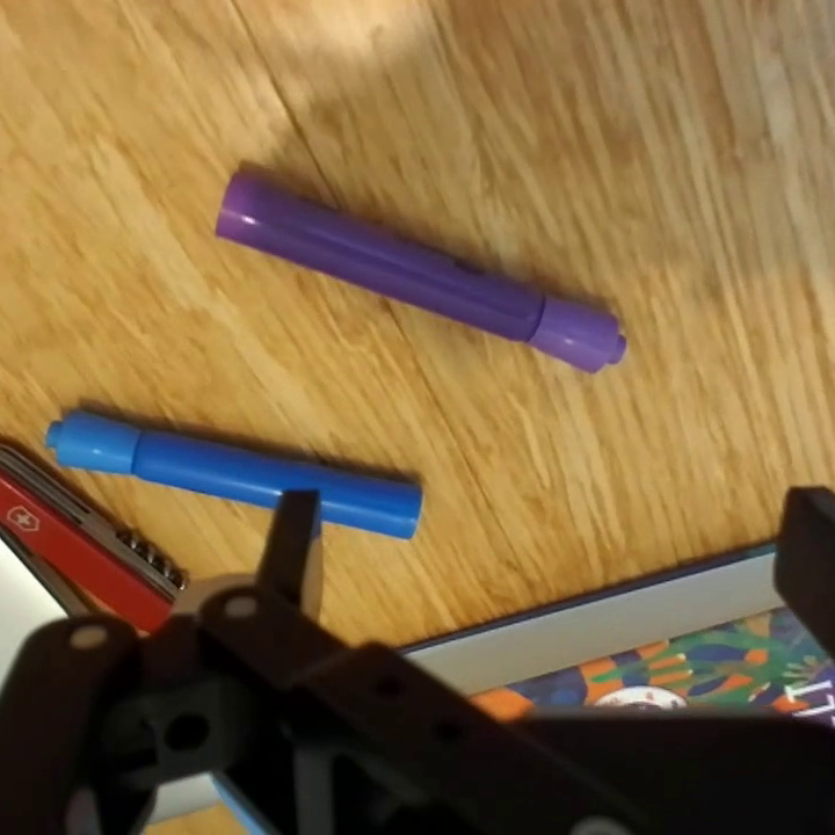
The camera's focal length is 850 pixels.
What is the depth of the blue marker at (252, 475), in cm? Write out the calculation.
Real span ≈ 12.4 cm
Opposite edges: (48, 432), (420, 512)
Apparent span = √((420 − 48)² + (512 − 432)²) = 381 px
Distance = focal length × real span / apparent span = 850 × 12.4 / 381 = 27.7 cm
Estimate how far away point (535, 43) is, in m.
0.224
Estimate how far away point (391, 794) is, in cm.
8.3
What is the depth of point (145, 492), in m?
0.295
